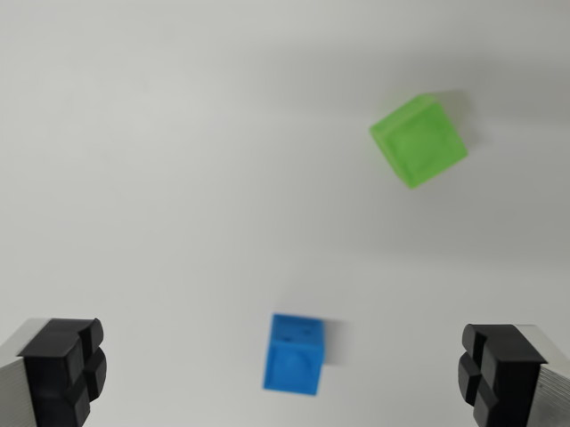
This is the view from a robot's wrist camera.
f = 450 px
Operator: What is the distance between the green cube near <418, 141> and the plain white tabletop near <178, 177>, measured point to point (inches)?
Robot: 8.8
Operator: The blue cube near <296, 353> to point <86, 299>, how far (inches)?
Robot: 8.9
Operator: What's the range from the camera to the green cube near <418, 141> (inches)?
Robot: 14.7
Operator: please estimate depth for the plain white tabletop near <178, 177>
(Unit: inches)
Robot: 17.2
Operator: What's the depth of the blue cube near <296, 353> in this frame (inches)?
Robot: 17.2
